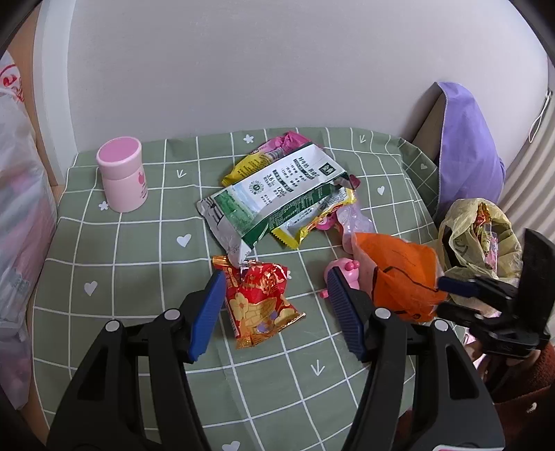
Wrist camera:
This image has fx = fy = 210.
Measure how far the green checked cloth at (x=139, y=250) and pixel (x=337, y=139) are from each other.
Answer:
about 304mm
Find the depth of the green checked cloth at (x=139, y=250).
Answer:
about 172mm
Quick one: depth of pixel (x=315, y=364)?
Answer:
about 159mm
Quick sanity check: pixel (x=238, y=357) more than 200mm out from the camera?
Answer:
no
